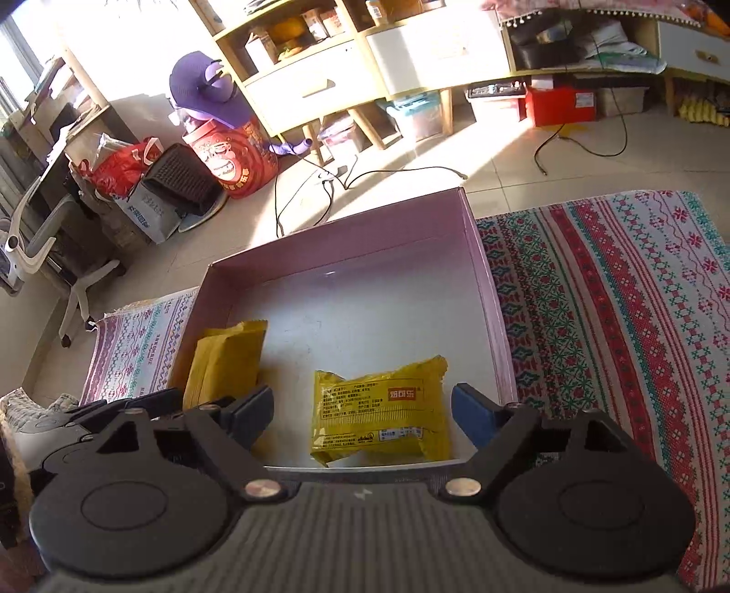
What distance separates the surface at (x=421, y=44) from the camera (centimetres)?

Maybe 69.8 centimetres.

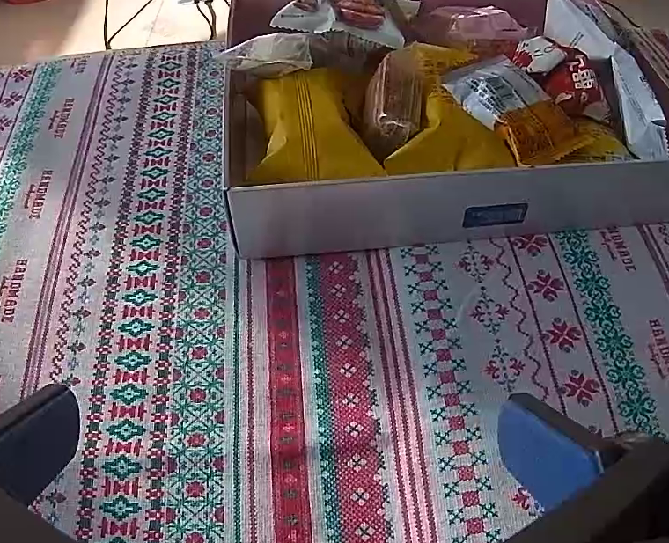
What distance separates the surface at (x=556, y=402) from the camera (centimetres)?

Maybe 26.3 centimetres.

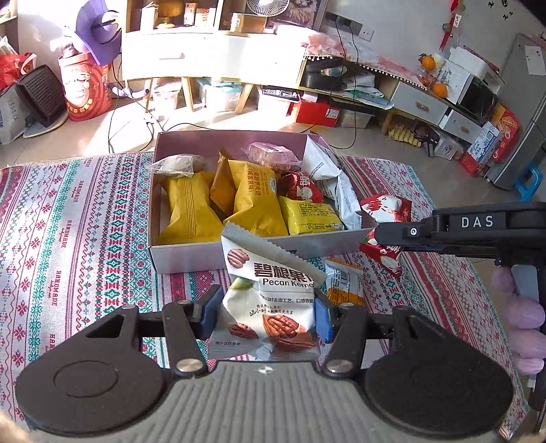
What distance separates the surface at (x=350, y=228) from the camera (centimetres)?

Maybe 27.8 centimetres.

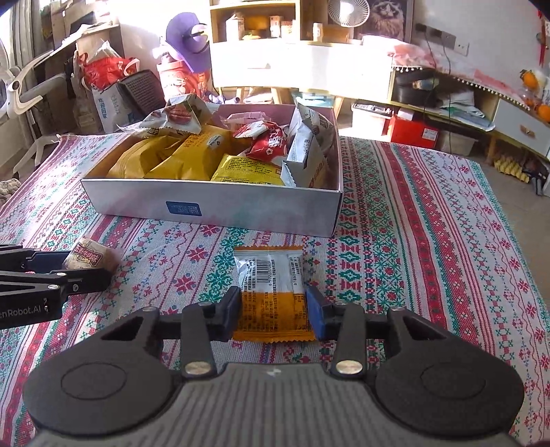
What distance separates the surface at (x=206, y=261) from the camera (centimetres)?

Maybe 19.1 centimetres.

